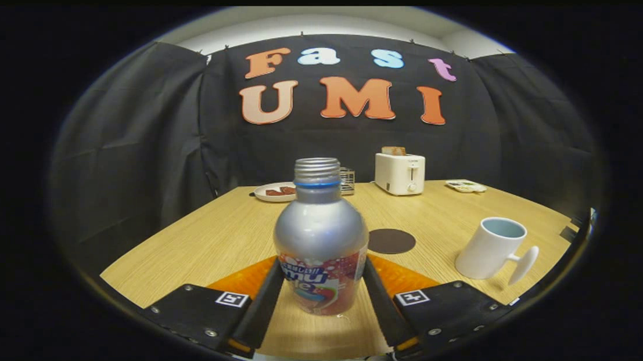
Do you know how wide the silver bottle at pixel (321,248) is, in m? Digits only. 0.06
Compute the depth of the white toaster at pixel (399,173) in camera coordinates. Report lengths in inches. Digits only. 21
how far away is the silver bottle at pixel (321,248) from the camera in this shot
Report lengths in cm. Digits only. 10
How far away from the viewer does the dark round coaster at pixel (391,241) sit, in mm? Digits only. 270
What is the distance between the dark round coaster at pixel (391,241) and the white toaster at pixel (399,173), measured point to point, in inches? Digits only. 13
